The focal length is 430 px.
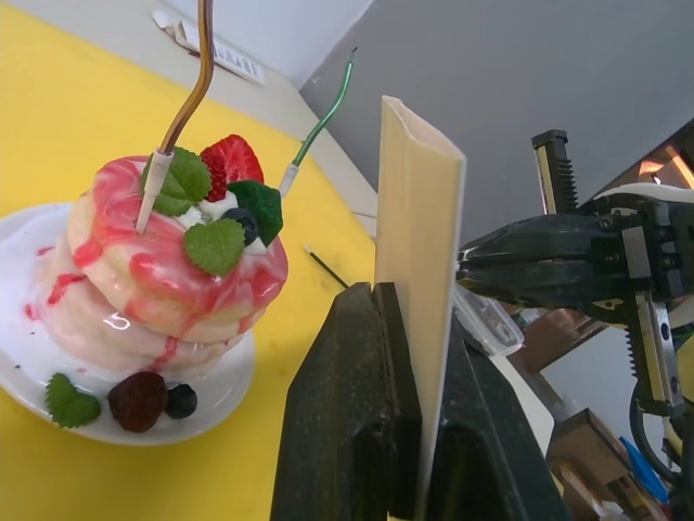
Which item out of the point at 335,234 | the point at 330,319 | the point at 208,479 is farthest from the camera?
the point at 335,234

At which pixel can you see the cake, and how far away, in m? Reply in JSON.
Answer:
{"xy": [164, 272], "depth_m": 0.138}

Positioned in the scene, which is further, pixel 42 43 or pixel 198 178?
pixel 42 43

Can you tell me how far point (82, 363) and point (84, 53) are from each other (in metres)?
0.280

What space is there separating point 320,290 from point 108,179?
0.204 metres

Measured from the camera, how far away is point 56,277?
0.153 meters

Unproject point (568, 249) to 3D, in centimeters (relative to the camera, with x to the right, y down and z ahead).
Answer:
(7.6, -0.4, 14.4)

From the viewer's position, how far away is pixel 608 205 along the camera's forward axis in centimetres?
17.5

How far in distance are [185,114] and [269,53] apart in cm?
76.2

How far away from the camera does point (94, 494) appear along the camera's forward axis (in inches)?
5.47

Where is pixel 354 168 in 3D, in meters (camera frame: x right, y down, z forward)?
(0.016, -0.167, 0.774)

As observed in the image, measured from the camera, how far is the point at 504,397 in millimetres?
62

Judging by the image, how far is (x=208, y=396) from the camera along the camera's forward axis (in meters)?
0.183

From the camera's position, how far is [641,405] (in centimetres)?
16.0

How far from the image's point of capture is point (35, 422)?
140 mm

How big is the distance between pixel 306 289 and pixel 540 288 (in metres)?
0.206

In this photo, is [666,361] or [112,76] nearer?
[666,361]

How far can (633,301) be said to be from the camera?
0.162 metres
